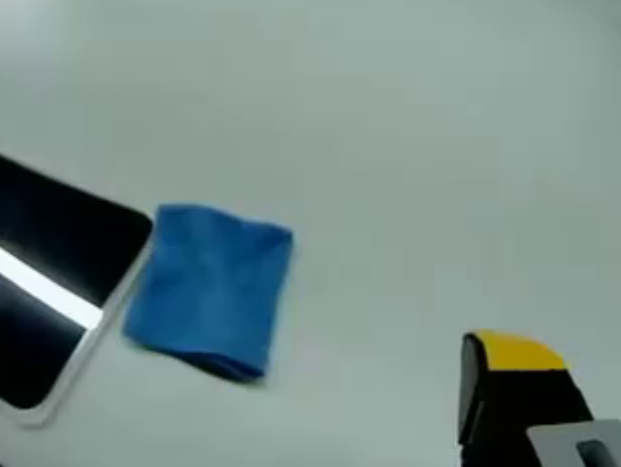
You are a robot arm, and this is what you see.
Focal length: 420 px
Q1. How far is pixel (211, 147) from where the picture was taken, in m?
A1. Somewhere near 0.317 m.

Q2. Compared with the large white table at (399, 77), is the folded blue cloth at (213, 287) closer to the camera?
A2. Yes

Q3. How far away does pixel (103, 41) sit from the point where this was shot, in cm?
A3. About 39.9 cm from the camera.

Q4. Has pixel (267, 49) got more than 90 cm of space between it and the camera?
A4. No

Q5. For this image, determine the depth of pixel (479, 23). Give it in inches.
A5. Maybe 19.6 in.

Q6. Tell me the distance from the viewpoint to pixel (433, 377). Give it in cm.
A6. Somewhere near 23.1 cm.

